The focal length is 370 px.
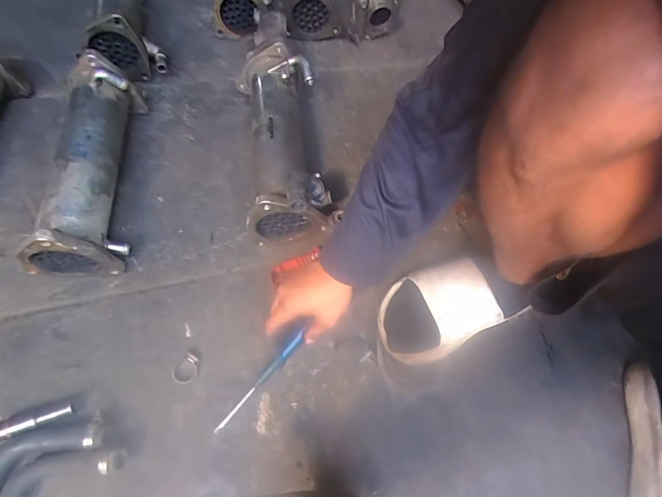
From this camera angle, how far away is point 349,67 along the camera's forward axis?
0.778 meters

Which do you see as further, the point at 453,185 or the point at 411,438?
the point at 411,438

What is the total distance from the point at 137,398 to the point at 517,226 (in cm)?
46.1

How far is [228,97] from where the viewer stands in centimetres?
68.6

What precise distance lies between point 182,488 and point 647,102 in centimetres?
52.6

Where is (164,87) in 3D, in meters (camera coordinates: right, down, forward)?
(-0.291, -0.282, 0.656)

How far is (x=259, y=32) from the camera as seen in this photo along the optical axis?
0.652m

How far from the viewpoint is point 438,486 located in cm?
47.5

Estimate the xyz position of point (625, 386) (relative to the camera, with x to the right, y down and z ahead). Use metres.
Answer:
(0.425, 0.199, 0.540)

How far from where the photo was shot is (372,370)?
515mm

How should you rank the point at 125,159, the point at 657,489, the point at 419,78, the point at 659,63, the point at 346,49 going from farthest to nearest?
the point at 346,49 → the point at 125,159 → the point at 657,489 → the point at 419,78 → the point at 659,63

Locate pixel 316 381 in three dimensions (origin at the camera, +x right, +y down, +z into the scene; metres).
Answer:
(-0.019, 0.178, 0.502)

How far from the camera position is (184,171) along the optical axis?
0.607 meters

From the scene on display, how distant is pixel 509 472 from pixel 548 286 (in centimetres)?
27.4

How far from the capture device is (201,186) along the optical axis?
60.4 centimetres

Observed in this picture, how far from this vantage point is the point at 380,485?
46.2 centimetres

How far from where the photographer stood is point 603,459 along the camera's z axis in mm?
502

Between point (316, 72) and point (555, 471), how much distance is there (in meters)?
0.764

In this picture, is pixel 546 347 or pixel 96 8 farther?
pixel 96 8

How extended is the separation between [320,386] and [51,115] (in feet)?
1.968

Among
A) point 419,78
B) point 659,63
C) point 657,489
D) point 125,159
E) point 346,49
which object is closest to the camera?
point 659,63

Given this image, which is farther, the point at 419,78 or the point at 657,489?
the point at 657,489

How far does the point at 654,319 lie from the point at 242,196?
556 mm
